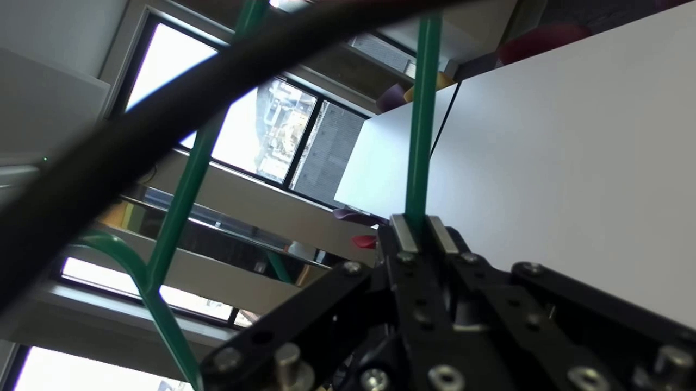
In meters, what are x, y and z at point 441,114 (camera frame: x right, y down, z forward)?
(0.495, -0.405, 1.865)

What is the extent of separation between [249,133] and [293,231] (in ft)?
3.25

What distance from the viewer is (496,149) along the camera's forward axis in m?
1.33

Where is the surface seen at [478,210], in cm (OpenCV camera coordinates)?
(47.4, 5.4, 129.5)

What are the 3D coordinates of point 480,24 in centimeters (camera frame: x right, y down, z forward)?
(115.4, -142.1, 310.2)

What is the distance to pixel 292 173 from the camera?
356.6cm

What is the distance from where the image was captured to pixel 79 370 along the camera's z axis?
3030 millimetres

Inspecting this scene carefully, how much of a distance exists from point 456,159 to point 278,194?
205.3 centimetres

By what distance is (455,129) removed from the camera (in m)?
1.68

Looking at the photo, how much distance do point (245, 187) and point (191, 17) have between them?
1.46 meters

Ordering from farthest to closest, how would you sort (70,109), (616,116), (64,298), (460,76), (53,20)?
(460,76)
(64,298)
(53,20)
(70,109)
(616,116)

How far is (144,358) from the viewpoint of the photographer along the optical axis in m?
2.75

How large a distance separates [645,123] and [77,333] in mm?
3348

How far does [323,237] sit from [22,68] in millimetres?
2432

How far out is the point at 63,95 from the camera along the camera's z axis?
1.76 m

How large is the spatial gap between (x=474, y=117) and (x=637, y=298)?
984 millimetres

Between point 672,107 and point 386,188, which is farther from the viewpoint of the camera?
point 386,188

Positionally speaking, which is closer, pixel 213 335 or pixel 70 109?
pixel 70 109

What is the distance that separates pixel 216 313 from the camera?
11.315 feet

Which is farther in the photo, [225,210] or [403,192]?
[225,210]

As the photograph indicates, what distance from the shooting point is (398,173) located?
208.1cm

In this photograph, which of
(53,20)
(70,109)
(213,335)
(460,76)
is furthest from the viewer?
(460,76)

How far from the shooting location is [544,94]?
1.20 metres
